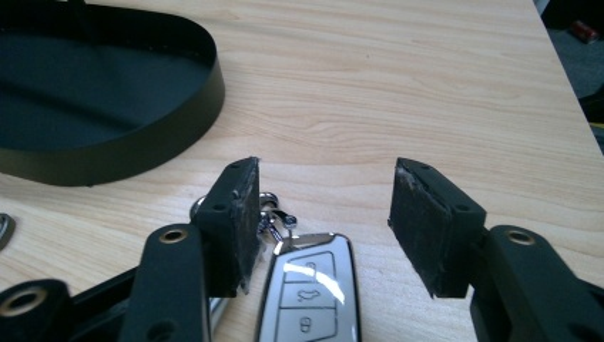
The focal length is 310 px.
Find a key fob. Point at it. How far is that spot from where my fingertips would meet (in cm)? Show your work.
Where the fingertips would meet: pixel (325, 188), depth: about 11.2 cm
Key fob: pixel (309, 312), depth: about 11.7 cm
Ahead = object depth - fingertip depth = 11.7 - 11.2 = 0.5 cm
Right of the fingertips: about -0.6 cm
Down from the fingertips: about 4.7 cm
Total distance = sqrt(ahead^2 + right^2 + down^2) = sqrt(0.5^2 + (-0.6)^2 + 4.7^2) = 4.8 cm
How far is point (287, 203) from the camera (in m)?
0.168
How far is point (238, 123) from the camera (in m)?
0.210
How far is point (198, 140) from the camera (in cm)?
20.0
